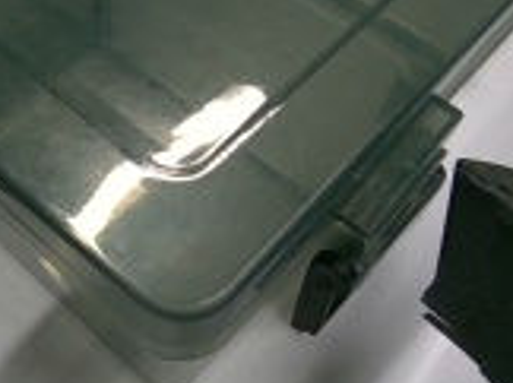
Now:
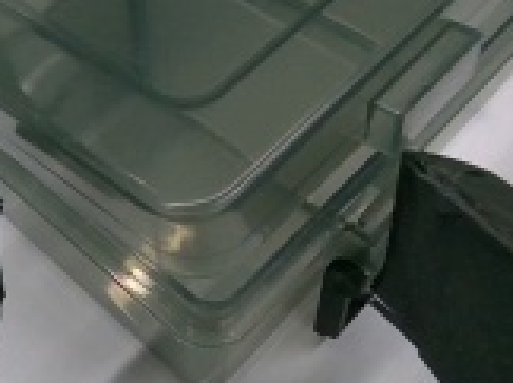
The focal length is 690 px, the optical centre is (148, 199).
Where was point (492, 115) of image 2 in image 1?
[483, 84]
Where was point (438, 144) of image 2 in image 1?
hidden
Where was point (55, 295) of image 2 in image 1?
[0, 280]
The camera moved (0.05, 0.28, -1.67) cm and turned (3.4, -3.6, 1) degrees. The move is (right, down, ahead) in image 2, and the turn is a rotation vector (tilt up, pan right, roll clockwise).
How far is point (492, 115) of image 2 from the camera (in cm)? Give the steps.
Same point in image 1: (483, 84)
Lens distortion: small
With the camera's turn undone = (483, 84) rotated by (-3.4, 3.6, -1) degrees = (533, 116)
Disparity in x = 533 − 492 = 41 px
Pixels from centre = 533 − 148 = 385 px
Depth = (focal length × move right − pixels from centre × move ahead) / disparity = (690 × 0.05 − 385 × (-1.67)) / 41 = (34.5 − (-642.95)) / 41 = 677.45 / 41 = 16.5 cm
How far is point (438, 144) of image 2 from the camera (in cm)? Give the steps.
Same point in image 1: hidden, so can't triangulate
Depth by eye ≈ 15.7 cm
